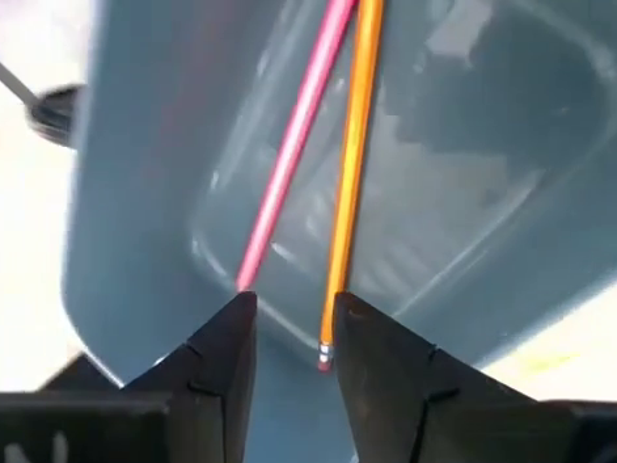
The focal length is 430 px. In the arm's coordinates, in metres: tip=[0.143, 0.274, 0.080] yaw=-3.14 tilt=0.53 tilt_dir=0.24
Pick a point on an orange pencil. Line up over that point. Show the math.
Orange pencil: pixel (354, 158)
Going straight down, the gripper lands at: (384, 207)
Offset right in the picture: about -0.013 m
Offset up in the picture: about 0.021 m
Picture right, in the arm's axes = (cos(yaw), sin(yaw)) = (cos(-3.14), sin(-3.14)) = (-1.000, -0.002)
Picture up, in the arm's axes = (-sin(yaw), cos(yaw)) = (0.002, -1.000)
Move = offset right * picture right + offset up * picture up = -0.013 * (-1.000, -0.002) + 0.021 * (0.002, -1.000) = (0.013, -0.021) m
New position = tip + move = (0.143, 0.274) + (0.013, -0.021) = (0.156, 0.253) m
Length of the move = sqrt(0.013^2 + (-0.021)^2) = 0.025 m
Lined up already (within 0.02 m)? 0.025 >= 0.02, so no
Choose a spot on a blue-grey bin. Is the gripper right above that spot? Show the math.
Blue-grey bin: pixel (465, 158)
Going straight down, the gripper lands at: (384, 207)
Offset right in the picture: about 0.026 m
Offset up in the picture: about 0.024 m
Picture right, in the arm's axes = (cos(yaw), sin(yaw)) = (cos(-3.14), sin(-3.14)) = (-1.000, -0.002)
Picture up, in the arm's axes = (-sin(yaw), cos(yaw)) = (0.002, -1.000)
Move = offset right * picture right + offset up * picture up = 0.026 * (-1.000, -0.002) + 0.024 * (0.002, -1.000) = (-0.026, -0.024) m
New position = tip + move = (0.143, 0.274) + (-0.026, -0.024) = (0.117, 0.250) m
Length of the move = sqrt((-0.026)^2 + (-0.024)^2) = 0.035 m
Lined up (within 0.02 m)? 0.035 >= 0.02, so no
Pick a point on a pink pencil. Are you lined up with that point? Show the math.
Pink pencil: pixel (295, 131)
Going straight down, the gripper lands at: (384, 207)
Offset right in the picture: about -0.039 m
Offset up in the picture: about 0.028 m
Picture right, in the arm's axes = (cos(yaw), sin(yaw)) = (cos(-3.14), sin(-3.14)) = (-1.000, -0.002)
Picture up, in the arm's axes = (-sin(yaw), cos(yaw)) = (0.002, -1.000)
Move = offset right * picture right + offset up * picture up = -0.039 * (-1.000, -0.002) + 0.028 * (0.002, -1.000) = (0.039, -0.028) m
New position = tip + move = (0.143, 0.274) + (0.039, -0.028) = (0.182, 0.246) m
Length of the move = sqrt(0.039^2 + (-0.028)^2) = 0.048 m
Lined up (within 0.02 m)? 0.048 >= 0.02, so no
